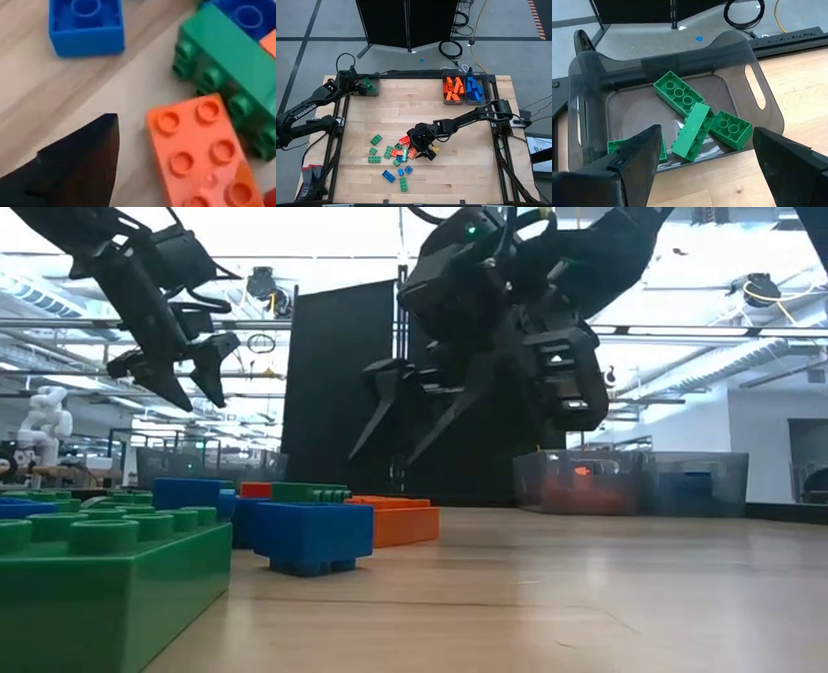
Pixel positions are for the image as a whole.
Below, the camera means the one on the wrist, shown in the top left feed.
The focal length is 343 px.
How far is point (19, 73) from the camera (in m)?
0.156
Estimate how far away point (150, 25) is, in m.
0.175
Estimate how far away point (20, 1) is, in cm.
17.6
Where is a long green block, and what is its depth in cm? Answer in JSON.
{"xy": [246, 88], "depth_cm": 12.9}
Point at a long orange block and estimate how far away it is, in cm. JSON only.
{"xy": [206, 172], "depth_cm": 12.2}
